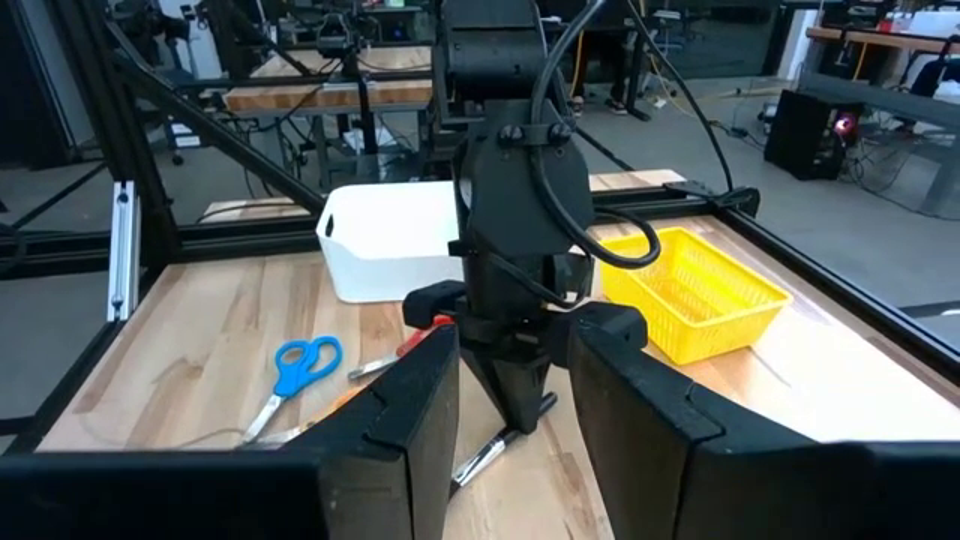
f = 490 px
Question: What is the forward (approach-axis) distance from the jaw tips to the yellow basket at (708, 305)? (Unit: mm)
Answer: approximately 349 millimetres

Question: Is the gripper currently to the right of the yellow basket at (708, 305), so that it must move left? Yes or no?
Answer: no

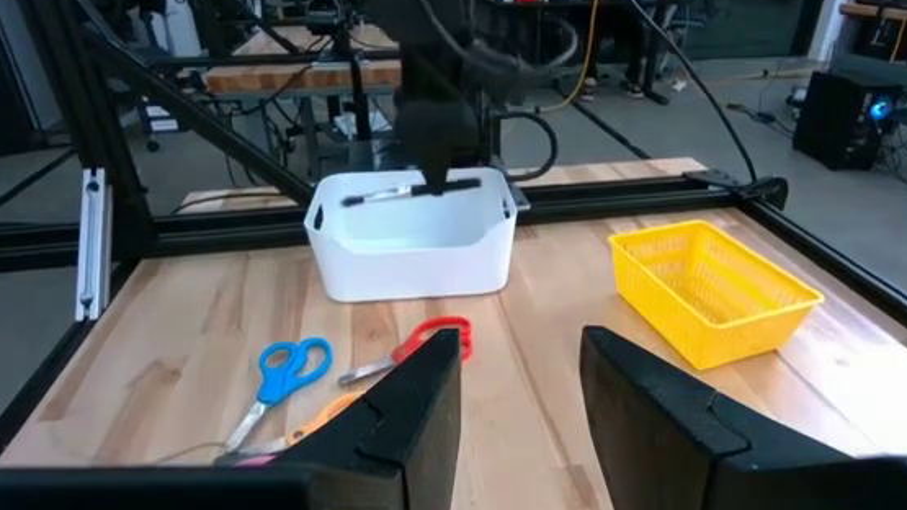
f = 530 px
Question: What is the forward (approach-axis) distance from the jaw tips to the yellow basket at (721, 301)? (Unit: mm)
Answer: approximately 360 millimetres

Question: Is the gripper currently to the right of the yellow basket at (721, 301), so that it must move left? Yes or no?
Answer: no

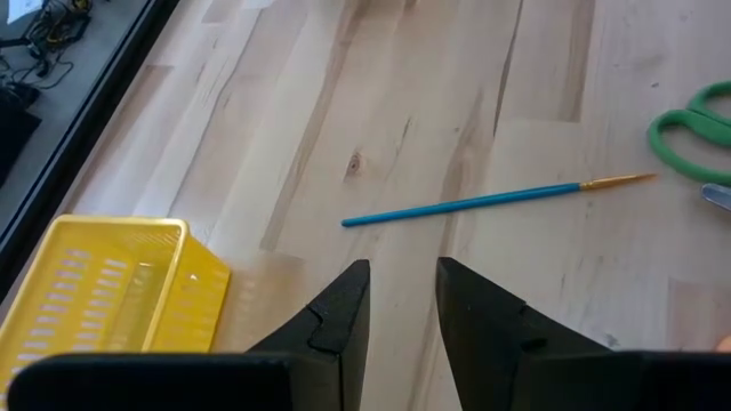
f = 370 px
Question: What is the forward (approach-axis) distance from the jaw tips to the thin blue stick at (554, 190)? (Unit: mm)
Answer: approximately 90 millimetres

Question: Is the gripper currently to the right of the thin blue stick at (554, 190), so that it must move left? Yes or no?
Answer: no

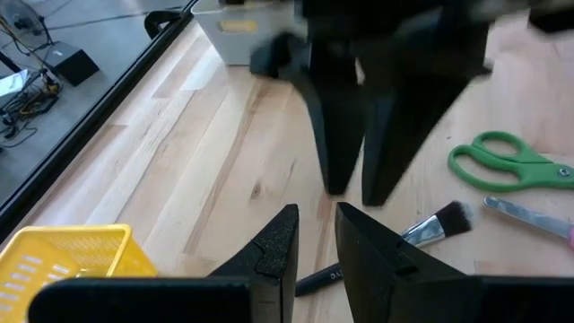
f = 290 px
Question: What is the forward (approach-axis) distance from the jaw tips to the scissors at (539, 173)? (Unit: mm)
Answer: approximately 94 millimetres

Question: Is the gripper currently to the right of the black-shafted brush at (449, 222), so that it must move left? Yes or no?
Answer: no

